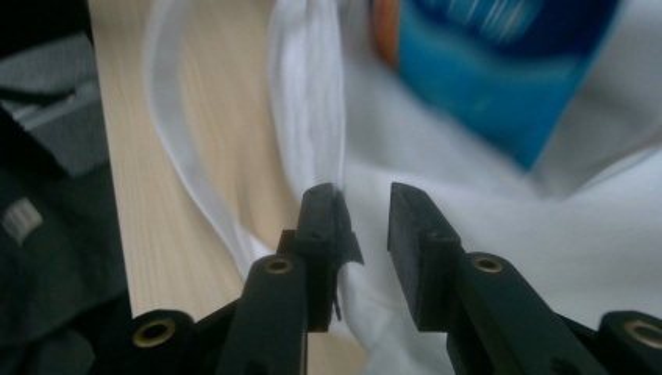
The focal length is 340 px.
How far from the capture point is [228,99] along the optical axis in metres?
0.24

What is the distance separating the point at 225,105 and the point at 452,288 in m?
0.21

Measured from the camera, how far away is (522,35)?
125 mm

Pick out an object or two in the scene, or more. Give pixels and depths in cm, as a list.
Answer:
- white bag (547, 235): 17.2 cm

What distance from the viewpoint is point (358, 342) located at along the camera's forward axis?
0.533ft

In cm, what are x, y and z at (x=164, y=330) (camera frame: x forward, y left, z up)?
(6.0, 3.0, -2.6)

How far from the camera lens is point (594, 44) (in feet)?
0.37

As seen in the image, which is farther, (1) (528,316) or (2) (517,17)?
(2) (517,17)

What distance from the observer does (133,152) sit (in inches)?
9.44

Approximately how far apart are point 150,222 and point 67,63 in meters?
1.38

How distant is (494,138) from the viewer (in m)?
0.17

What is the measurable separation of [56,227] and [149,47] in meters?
0.19

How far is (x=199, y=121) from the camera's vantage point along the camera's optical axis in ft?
0.78

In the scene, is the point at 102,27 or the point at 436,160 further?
the point at 102,27

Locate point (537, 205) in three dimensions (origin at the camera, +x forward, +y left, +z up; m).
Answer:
(0.179, -0.110, -0.010)

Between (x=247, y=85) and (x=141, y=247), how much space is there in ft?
0.43

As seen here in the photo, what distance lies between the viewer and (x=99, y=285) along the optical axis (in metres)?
0.30

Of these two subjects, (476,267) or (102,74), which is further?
(102,74)
